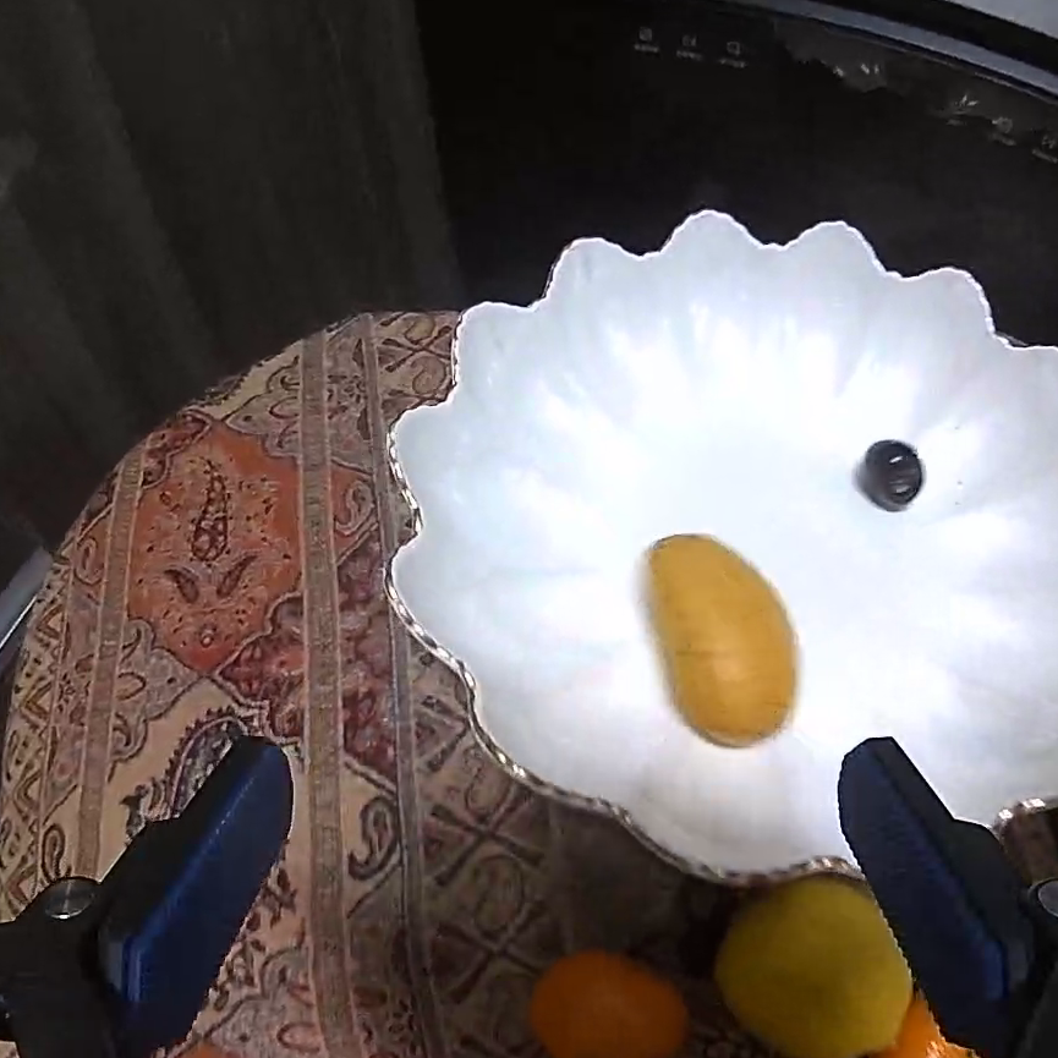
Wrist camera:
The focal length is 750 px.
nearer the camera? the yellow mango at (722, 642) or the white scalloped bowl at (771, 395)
yellow mango
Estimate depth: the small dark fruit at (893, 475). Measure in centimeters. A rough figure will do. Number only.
29
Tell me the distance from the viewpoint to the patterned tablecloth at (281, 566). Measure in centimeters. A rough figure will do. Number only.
31
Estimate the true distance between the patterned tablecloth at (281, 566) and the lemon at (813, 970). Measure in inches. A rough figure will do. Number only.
10
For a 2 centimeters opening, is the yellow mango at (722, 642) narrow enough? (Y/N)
N
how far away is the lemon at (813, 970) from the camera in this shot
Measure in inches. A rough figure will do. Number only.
7
